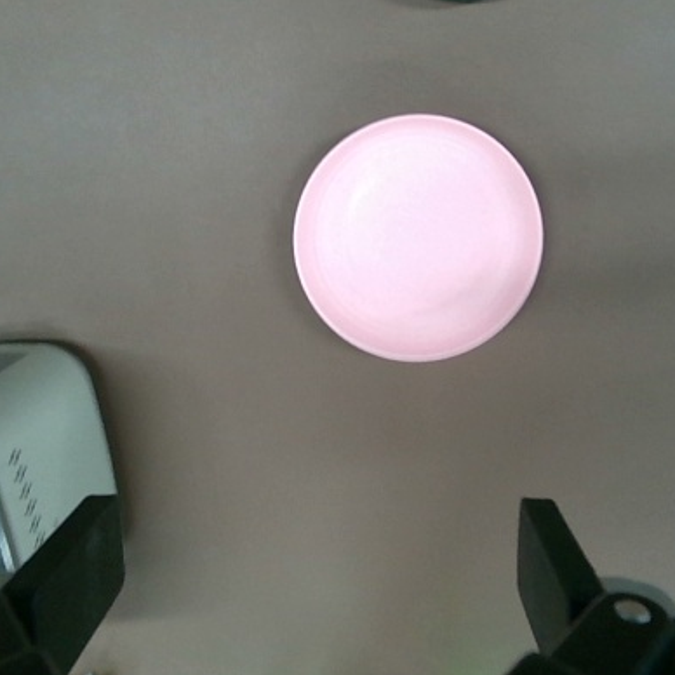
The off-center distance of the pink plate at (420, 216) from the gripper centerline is 5.8cm right.
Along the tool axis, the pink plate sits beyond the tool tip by 40.5cm.
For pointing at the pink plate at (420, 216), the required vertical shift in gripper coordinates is up.
